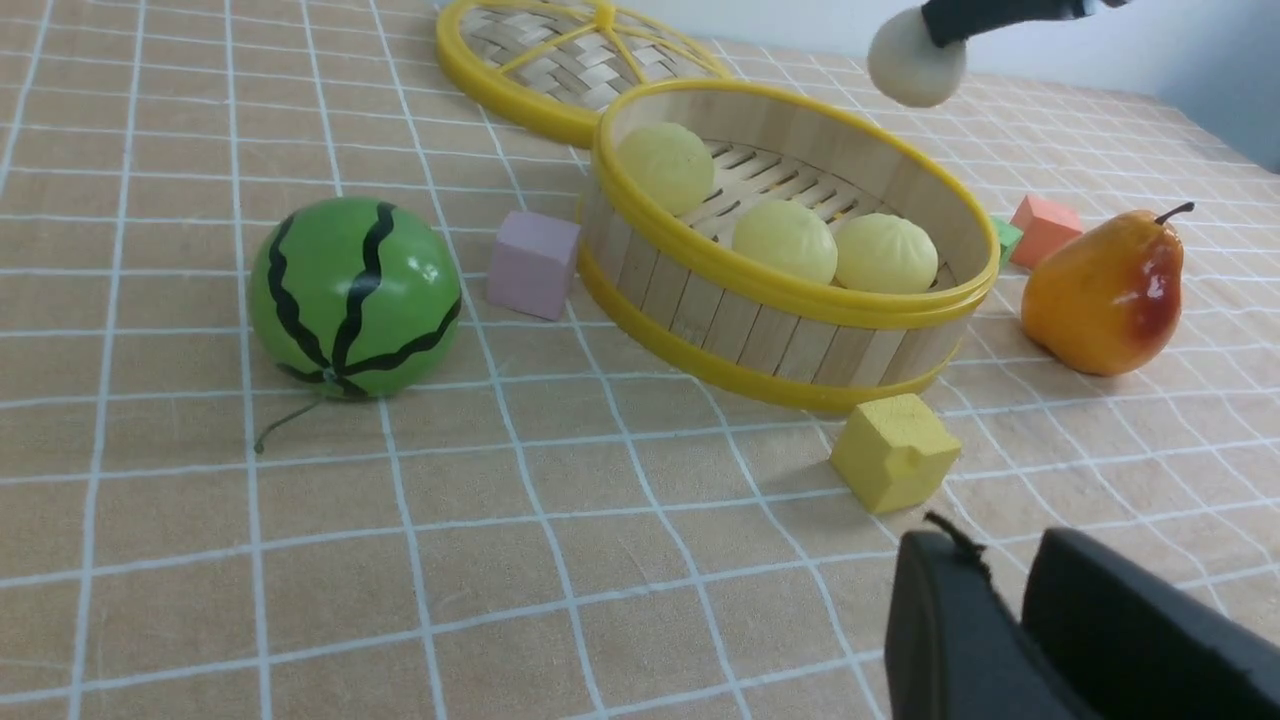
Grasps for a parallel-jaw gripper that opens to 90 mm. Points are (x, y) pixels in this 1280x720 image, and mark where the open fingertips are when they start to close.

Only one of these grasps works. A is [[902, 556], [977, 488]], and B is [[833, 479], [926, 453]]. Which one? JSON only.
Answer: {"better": "B", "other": "slips"}

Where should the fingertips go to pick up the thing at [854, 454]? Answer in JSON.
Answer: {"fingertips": [[830, 423], [920, 523]]}

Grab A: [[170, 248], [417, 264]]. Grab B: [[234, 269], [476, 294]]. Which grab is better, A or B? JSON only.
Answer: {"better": "B", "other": "finger_hits_object"}

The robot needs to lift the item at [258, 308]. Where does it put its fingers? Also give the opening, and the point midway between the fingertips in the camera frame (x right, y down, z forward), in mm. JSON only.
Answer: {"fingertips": [[226, 295], [478, 310]], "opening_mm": 90, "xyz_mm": [-107, -26, 340]}

